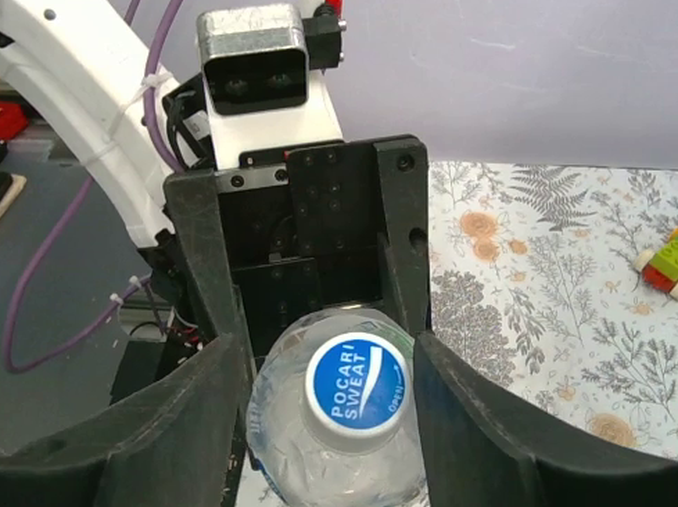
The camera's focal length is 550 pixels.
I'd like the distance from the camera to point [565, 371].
0.538 m
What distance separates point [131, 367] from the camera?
0.558 m
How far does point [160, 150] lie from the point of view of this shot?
0.357 m
